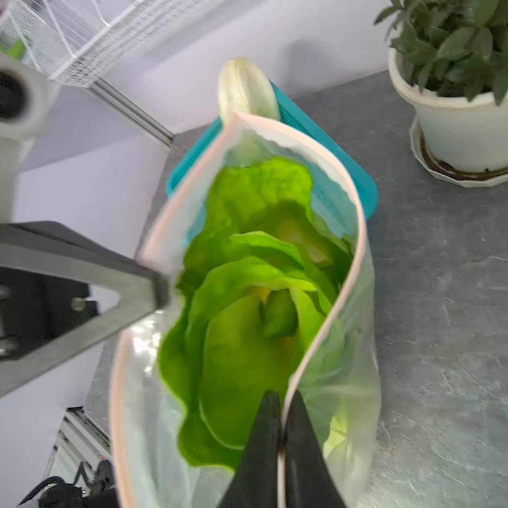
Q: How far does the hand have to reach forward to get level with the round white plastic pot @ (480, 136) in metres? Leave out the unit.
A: 0.235
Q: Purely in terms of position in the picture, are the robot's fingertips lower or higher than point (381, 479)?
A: higher
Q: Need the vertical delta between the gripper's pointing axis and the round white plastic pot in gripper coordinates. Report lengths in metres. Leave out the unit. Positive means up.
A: +0.054
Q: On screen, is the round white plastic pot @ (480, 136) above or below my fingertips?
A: above
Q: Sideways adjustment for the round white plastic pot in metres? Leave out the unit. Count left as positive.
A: -0.196
